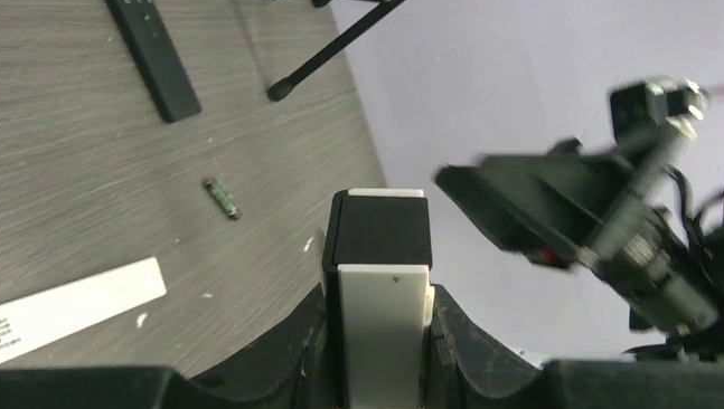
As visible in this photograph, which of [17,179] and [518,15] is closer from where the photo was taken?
[17,179]

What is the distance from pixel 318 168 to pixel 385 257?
511mm

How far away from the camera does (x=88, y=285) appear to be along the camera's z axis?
303 millimetres

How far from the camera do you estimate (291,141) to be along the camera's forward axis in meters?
0.56

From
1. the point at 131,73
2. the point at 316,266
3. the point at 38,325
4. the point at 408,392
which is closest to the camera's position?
the point at 408,392

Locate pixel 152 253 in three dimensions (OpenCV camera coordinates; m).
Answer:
(-0.150, 0.035, 0.354)

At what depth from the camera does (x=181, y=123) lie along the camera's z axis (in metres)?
0.41

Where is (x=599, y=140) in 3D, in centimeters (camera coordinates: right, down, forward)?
(35.3, -9.5, 70.4)

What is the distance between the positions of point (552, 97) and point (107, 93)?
0.59 meters

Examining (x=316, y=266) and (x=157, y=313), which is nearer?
(x=157, y=313)

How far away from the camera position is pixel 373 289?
0.326 ft

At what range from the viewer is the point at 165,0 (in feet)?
1.39

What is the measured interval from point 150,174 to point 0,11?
0.13 metres

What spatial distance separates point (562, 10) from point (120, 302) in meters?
0.65

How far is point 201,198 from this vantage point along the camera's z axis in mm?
413

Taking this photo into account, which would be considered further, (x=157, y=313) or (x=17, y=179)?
(x=157, y=313)

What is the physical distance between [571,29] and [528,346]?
0.53 meters

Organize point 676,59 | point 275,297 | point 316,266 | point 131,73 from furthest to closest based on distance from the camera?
point 676,59 → point 316,266 → point 275,297 → point 131,73

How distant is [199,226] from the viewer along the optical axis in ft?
1.32

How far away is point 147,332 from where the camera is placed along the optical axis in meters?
0.34

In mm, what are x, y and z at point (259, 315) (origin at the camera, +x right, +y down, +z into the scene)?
(-94, 102, 442)

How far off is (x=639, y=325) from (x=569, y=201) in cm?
15.9

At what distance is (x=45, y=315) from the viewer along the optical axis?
27.6cm
